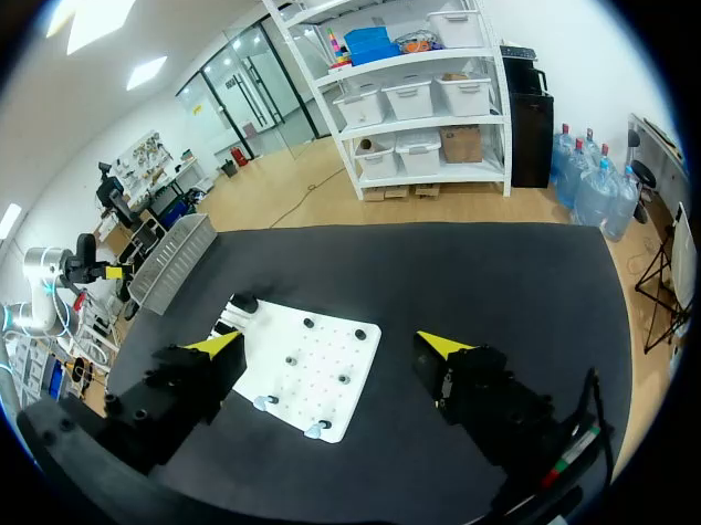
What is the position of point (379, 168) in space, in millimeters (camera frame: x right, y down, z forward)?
(217, -674, 1583)

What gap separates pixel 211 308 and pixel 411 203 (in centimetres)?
148.8

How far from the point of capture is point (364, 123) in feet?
4.385

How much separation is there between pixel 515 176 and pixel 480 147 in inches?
12.89

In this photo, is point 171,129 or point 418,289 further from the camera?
point 171,129

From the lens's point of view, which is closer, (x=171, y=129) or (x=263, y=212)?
(x=263, y=212)

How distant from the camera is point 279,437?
0.226 m

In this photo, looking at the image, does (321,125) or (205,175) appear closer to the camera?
(321,125)

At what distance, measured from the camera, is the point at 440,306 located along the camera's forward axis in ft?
0.916

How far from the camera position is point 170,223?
2.952 m

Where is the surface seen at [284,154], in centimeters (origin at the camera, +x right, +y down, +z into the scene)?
(-105.4, -176.1, 340.8)

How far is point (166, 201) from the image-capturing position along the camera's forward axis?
118.26 inches

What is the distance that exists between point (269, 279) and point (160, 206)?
4.030 meters

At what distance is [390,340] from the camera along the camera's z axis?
0.898 ft

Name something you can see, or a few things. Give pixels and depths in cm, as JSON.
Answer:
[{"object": "board", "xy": [317, 373], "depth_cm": 27.0}]

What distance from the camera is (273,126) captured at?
3.380m

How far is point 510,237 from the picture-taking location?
11.85 inches

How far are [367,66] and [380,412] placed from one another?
1.484 metres
